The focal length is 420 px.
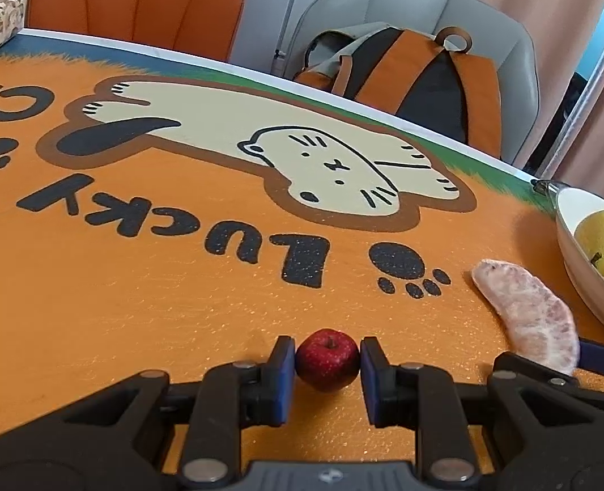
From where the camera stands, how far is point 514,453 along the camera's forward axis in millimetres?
67

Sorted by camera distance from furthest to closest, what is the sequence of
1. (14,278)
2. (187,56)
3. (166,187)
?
(187,56) → (166,187) → (14,278)

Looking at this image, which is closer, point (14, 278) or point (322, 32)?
point (14, 278)

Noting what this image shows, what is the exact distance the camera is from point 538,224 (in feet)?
1.143

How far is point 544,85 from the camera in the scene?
4.226 feet

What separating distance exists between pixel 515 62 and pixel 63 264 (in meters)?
0.787

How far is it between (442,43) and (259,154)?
0.537m

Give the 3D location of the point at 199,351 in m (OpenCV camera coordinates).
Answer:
(-0.044, 0.045, 0.172)

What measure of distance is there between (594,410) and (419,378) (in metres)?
0.045

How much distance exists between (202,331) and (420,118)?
54.4cm

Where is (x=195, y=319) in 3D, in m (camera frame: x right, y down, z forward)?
(-0.048, 0.033, 0.183)

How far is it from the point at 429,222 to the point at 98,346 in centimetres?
23.1

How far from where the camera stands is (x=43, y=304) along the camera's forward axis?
164mm

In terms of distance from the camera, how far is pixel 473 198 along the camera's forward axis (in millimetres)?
345

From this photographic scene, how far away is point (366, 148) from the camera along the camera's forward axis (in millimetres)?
355

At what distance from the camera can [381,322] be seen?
211mm

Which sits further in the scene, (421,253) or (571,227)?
(571,227)

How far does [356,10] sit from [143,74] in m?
0.500

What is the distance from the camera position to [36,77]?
31.1cm

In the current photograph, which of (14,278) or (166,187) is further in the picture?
(166,187)

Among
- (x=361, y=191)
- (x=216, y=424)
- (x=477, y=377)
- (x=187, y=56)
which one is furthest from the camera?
(x=187, y=56)

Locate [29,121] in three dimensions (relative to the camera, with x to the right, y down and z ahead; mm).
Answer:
(-206, -92, 259)

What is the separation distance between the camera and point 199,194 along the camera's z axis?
0.248 meters
